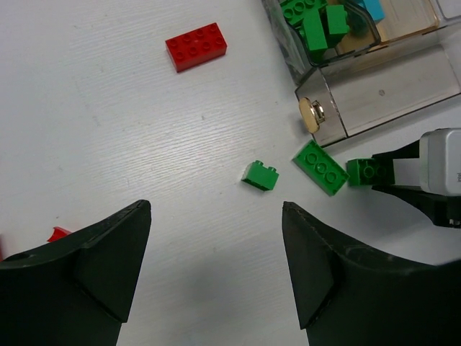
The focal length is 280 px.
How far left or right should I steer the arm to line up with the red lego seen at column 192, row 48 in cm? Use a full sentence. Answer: Laterally, the red lego seen at column 192, row 48 lies away from the gripper tips by 3.3 centimetres left.
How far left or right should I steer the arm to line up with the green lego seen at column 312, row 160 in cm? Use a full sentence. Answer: Laterally, the green lego seen at column 312, row 160 lies away from the gripper tips by 10.8 centimetres right.
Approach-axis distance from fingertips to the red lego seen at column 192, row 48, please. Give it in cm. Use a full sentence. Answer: The along-axis distance from the fingertips to the red lego seen at column 192, row 48 works out to 22.8 centimetres.
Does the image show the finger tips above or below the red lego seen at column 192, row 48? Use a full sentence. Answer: In the image, the finger tips are below the red lego seen at column 192, row 48.
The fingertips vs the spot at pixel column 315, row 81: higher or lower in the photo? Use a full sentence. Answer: The fingertips are lower in the photo.
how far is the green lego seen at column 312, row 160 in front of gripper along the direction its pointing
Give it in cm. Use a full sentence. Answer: Measured along the approach axis, the fingertips are short of the green lego seen at column 312, row 160 by 14.5 centimetres.
